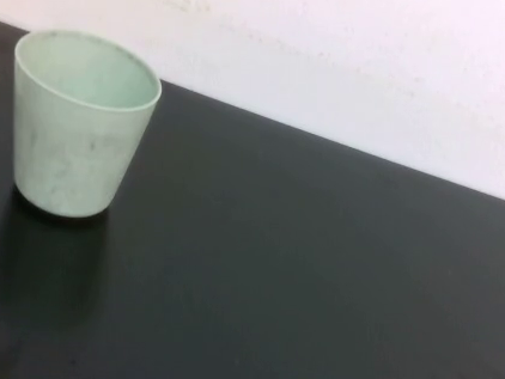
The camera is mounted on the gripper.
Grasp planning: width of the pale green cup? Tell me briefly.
Best guess: 71 millimetres.

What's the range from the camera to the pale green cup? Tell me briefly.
Approximately 366 millimetres.

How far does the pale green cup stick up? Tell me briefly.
I'd say 86 millimetres.

